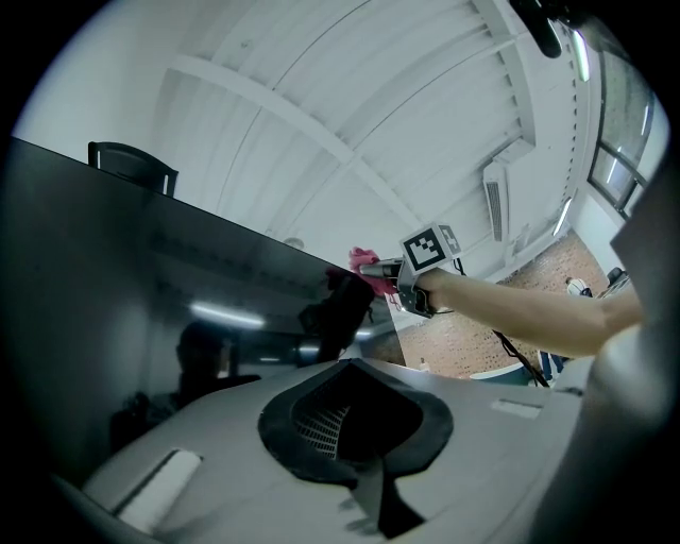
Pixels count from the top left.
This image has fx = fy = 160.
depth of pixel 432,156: 114.8 cm
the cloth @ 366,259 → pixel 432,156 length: 152.0 cm
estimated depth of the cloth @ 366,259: 32.9 cm
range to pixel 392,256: 224.3 cm
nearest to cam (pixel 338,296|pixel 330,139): pixel 338,296
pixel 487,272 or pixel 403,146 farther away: pixel 487,272
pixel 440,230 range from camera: 20.0 cm
